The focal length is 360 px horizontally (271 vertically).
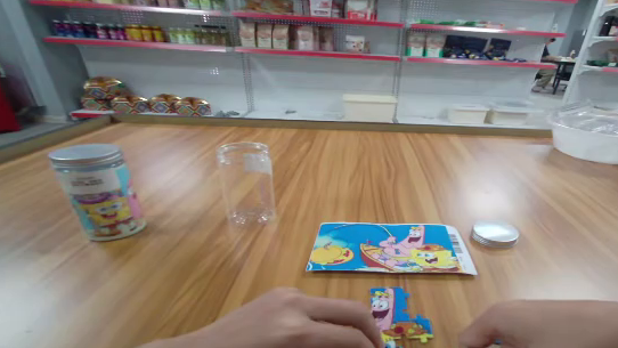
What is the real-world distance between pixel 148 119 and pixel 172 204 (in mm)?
562

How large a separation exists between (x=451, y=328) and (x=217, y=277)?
21.9 centimetres

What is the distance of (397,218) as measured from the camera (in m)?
0.440

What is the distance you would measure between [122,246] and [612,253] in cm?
53.4

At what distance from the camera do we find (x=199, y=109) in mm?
3101

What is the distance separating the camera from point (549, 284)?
0.305 metres

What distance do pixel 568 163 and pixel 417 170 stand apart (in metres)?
0.323

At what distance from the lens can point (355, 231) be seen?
16.37 inches

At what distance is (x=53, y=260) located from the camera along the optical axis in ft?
1.394

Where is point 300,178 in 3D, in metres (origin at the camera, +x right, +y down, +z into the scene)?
(-0.008, 0.009, 0.580)

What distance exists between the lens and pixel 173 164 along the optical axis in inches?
26.99

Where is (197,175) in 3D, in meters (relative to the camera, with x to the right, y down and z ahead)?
(-0.167, 0.002, 0.620)

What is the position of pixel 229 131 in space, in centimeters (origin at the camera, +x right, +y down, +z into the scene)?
(-16.6, -12.7, 85.2)

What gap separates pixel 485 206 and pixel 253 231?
302mm

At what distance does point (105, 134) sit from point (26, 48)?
265.6 centimetres

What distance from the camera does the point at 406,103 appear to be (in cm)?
280.1

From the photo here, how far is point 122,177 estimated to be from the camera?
418 millimetres

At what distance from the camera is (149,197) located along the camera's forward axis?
1.767 ft
